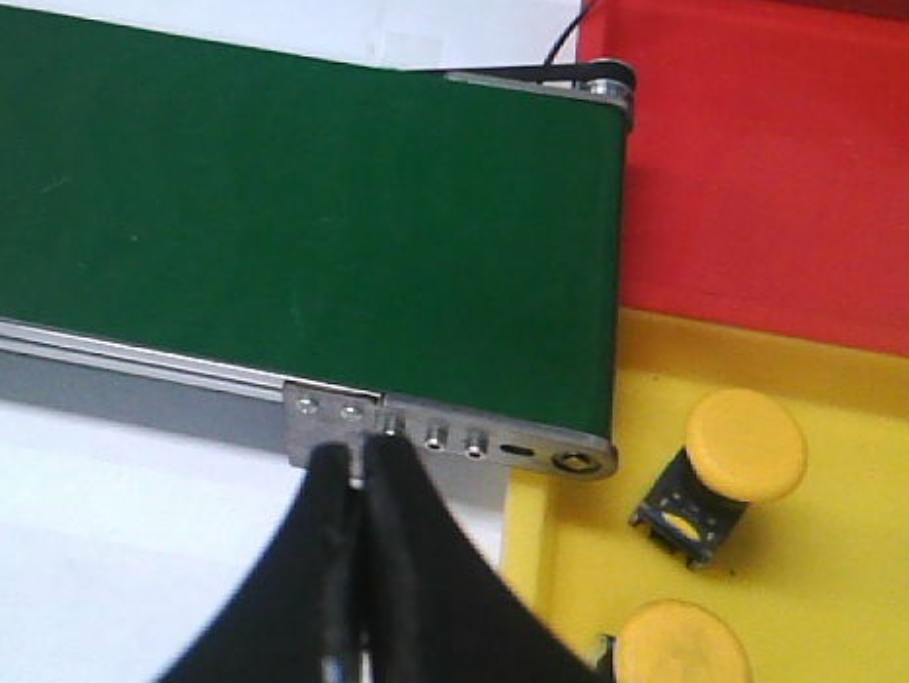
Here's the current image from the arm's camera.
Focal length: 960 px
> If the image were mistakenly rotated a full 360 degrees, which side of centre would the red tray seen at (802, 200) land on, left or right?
right
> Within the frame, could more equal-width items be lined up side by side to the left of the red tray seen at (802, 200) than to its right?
yes
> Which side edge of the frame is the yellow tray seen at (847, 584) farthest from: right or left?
left
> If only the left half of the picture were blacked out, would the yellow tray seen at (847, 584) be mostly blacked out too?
no
